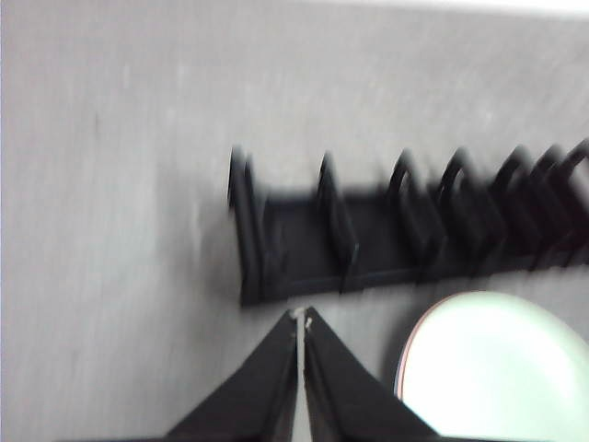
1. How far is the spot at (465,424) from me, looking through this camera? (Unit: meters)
0.345 m
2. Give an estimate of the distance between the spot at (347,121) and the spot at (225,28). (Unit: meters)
0.229 m
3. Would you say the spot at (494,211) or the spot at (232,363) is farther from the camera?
the spot at (494,211)
